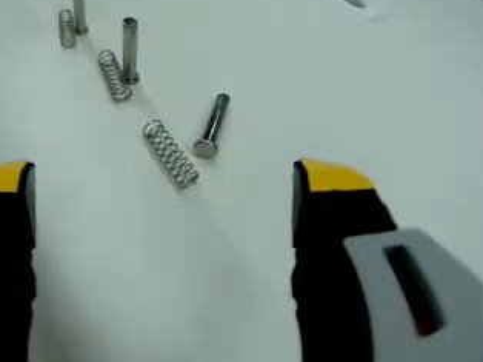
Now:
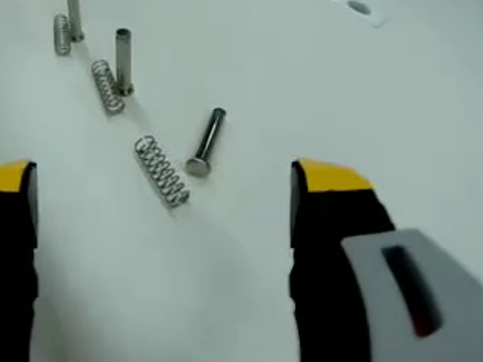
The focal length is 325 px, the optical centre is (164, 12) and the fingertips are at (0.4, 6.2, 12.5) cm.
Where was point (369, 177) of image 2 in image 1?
[371, 177]
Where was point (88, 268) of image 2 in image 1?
[88, 265]
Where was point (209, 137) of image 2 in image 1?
[215, 121]
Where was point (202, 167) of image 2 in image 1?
[209, 148]
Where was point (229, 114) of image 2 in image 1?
[232, 99]
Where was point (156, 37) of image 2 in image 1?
[160, 29]
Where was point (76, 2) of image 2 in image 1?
out of view
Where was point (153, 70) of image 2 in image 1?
[158, 59]
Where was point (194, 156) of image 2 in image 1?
[202, 138]
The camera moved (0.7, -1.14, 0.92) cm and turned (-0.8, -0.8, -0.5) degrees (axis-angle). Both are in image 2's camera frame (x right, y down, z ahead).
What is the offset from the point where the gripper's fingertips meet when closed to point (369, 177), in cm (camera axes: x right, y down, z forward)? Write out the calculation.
Same point in image 1: (371, 177)
Lens distortion: too large to triangulate
Estimated depth ≈ 18.7 cm
Right of the camera ≈ 15.6 cm
Down from the camera ≈ 12.6 cm
From the fingertips = (right, down, depth) - fingertips = (15.6, 12.6, 18.7) - (0.4, 6.2, 12.5) = (15.2, 6.4, 6.2) cm
Between the fingers? no
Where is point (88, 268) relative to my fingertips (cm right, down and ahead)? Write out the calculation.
Same point in image 1: (88, 265)
Lens distortion: too large to triangulate
Estimated depth ≈ 13.4 cm
Right of the camera ≈ -4.2 cm
Down from the camera ≈ 14.1 cm
From the fingertips = (right, down, depth) - fingertips = (-4.2, 14.1, 13.4) - (0.4, 6.2, 12.5) = (-4.6, 7.9, 0.9) cm
Between the fingers? no
